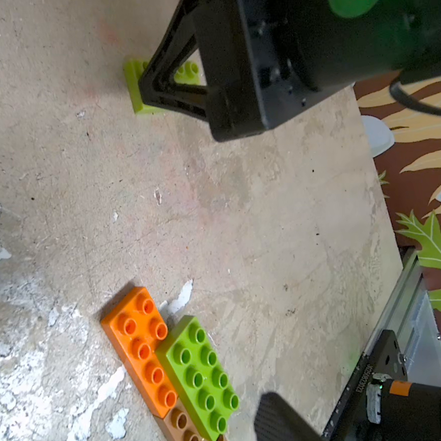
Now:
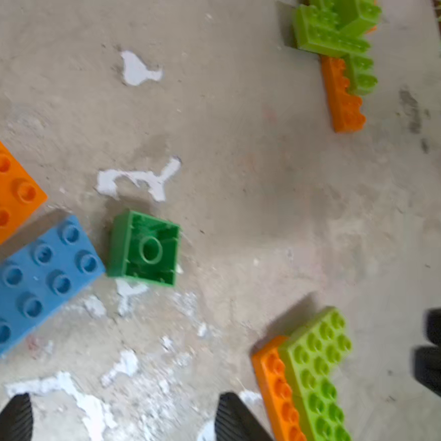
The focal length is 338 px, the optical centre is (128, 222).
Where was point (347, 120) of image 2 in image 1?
hidden
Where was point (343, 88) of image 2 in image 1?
out of view
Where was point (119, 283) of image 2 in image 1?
out of view
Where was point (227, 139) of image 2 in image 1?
[51, 73]
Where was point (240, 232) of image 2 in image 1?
[88, 186]
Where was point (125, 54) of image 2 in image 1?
out of view
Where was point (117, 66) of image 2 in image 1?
out of view
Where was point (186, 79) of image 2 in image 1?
out of view
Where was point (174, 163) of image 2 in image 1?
out of view
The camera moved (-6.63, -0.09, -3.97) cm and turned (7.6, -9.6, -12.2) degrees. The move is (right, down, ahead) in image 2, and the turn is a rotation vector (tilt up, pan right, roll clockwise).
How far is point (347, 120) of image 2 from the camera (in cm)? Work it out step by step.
In image 1: hidden, so can't triangulate
Estimated depth ≈ 30.5 cm
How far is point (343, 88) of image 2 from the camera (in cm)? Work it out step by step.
In image 1: out of view, so can't triangulate
Estimated depth ≈ 30.8 cm
